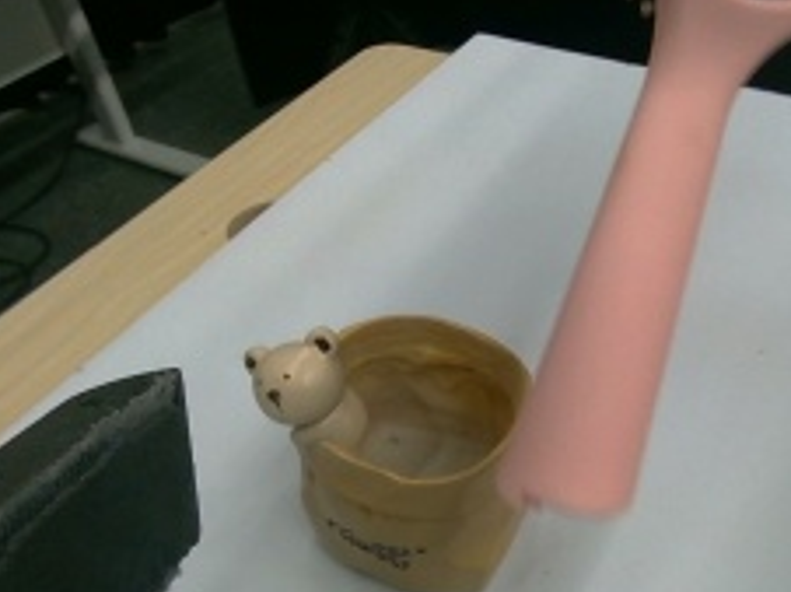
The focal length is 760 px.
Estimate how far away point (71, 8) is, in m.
1.595
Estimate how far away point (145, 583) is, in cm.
7.8
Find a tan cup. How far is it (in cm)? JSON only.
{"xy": [411, 513], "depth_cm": 23.3}
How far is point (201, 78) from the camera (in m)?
2.057
